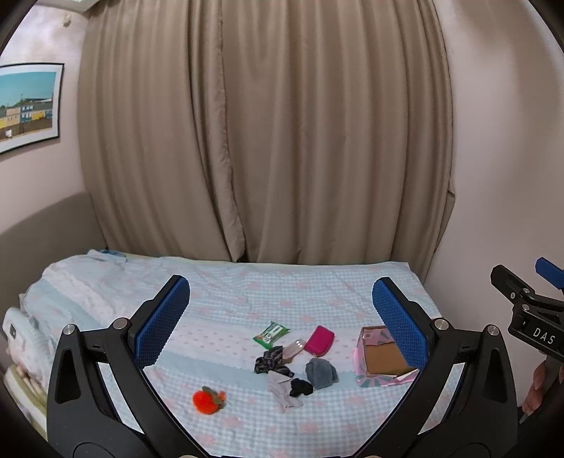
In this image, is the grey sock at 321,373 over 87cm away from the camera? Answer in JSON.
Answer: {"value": false}
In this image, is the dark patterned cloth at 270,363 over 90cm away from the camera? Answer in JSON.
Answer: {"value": false}
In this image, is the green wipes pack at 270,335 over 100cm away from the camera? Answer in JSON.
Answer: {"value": false}
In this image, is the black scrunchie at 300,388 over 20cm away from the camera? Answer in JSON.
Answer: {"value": true}
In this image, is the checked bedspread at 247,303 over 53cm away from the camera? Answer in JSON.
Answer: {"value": true}
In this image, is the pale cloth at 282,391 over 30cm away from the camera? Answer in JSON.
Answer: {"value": true}
